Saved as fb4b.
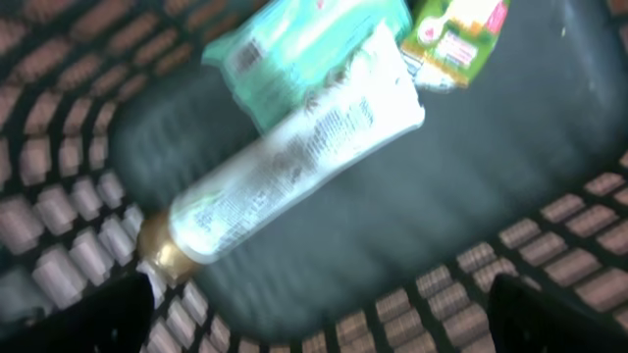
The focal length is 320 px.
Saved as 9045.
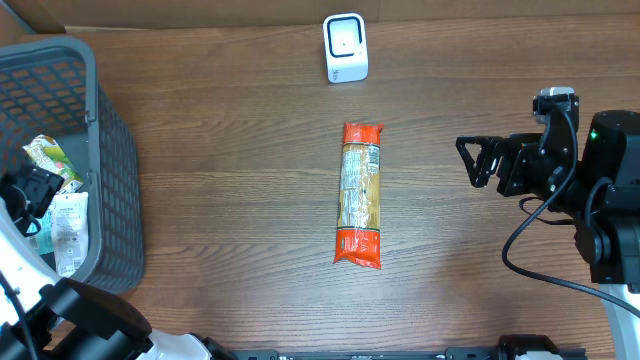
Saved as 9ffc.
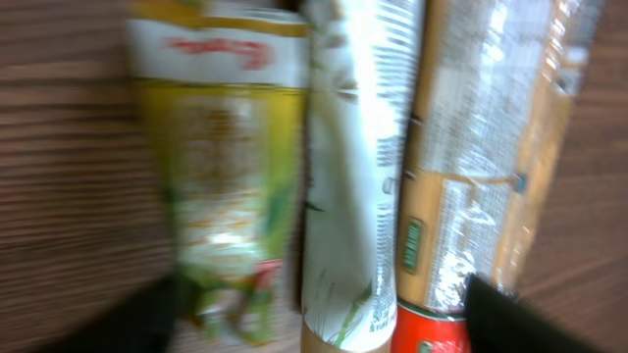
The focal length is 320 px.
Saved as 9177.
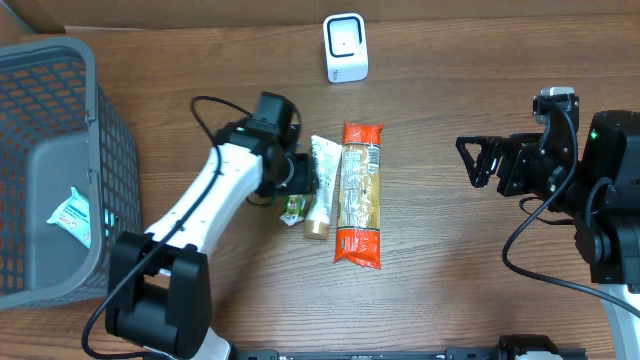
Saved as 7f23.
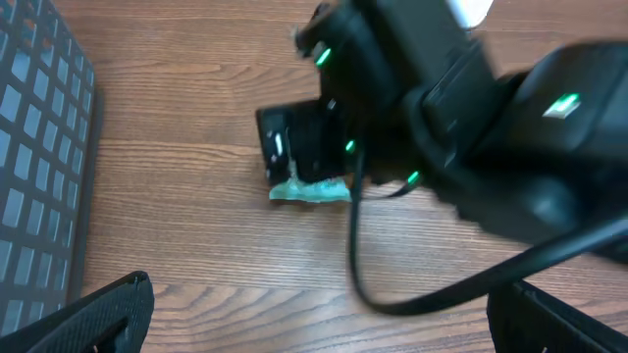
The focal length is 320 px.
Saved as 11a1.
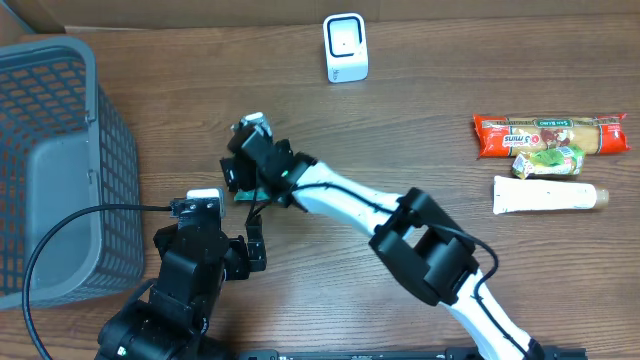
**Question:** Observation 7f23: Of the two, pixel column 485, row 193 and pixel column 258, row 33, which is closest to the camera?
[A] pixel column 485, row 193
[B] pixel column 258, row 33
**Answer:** [A] pixel column 485, row 193

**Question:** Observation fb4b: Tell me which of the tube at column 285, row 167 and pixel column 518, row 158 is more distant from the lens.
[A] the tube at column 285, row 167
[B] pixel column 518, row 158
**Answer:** [B] pixel column 518, row 158

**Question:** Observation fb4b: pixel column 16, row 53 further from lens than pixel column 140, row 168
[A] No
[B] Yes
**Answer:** [A] No

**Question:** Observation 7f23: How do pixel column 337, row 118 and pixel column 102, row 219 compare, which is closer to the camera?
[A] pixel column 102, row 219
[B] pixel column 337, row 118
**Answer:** [B] pixel column 337, row 118

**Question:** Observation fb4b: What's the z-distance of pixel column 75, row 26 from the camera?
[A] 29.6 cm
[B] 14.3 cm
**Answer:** [B] 14.3 cm

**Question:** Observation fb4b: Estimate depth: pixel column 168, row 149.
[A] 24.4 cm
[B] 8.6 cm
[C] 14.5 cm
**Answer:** [A] 24.4 cm

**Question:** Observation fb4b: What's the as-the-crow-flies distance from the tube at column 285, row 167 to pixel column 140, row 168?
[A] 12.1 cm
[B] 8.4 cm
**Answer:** [A] 12.1 cm

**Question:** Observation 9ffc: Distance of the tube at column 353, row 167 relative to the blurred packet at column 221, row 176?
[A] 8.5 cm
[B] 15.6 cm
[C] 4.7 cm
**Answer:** [C] 4.7 cm

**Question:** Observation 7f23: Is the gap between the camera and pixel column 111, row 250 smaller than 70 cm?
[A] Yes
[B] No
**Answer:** [A] Yes

